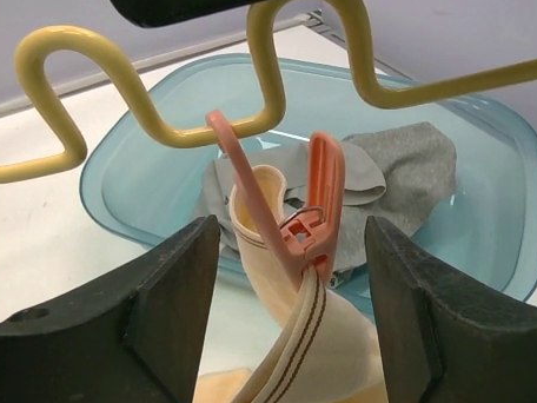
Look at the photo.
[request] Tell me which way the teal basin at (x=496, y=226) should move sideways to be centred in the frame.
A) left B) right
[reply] A) left
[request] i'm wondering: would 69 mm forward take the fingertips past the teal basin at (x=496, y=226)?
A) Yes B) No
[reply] B) No
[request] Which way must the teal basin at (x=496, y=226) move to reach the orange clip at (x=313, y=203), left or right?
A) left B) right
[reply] A) left
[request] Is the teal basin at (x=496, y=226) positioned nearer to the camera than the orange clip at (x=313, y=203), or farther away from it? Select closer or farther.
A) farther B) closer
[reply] A) farther
